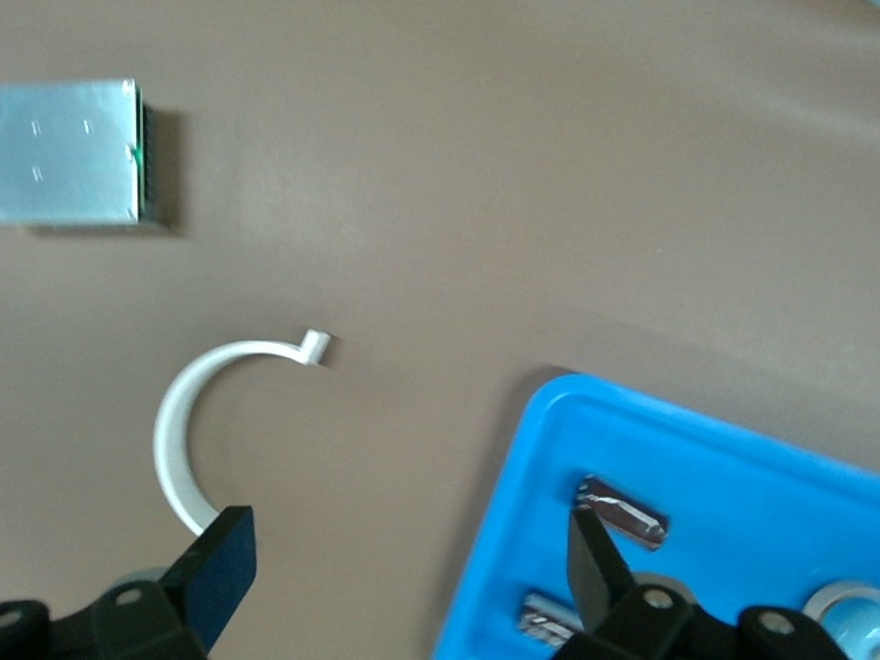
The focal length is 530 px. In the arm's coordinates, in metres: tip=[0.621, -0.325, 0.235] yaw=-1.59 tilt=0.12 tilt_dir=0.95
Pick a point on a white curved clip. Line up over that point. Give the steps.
White curved clip: at (194, 509)
Going straight down, the gripper lands at: (461, 411)
Error right in the image ≈ -0.209 m
Error up in the image ≈ -0.074 m
Image right, in the arm's axes = (cos(yaw), sin(yaw)) = (cos(-1.59), sin(-1.59)) = (-0.019, -1.000)
Image up, in the arm's axes = (-sin(yaw), cos(yaw)) = (1.000, -0.019)
Move = error right × image right + error up × image up = -0.209 × (-0.019, -1.000) + (-0.074) × (1.000, -0.019) = (-0.070, 0.210) m
Target = tip + move = (0.621, -0.325) + (-0.070, 0.210) = (0.551, -0.115) m
Distance to move = √((-0.070)² + 0.210²) = 0.221 m
Lined up before moving (within 0.02 m)? 0.221 ≥ 0.02, so no
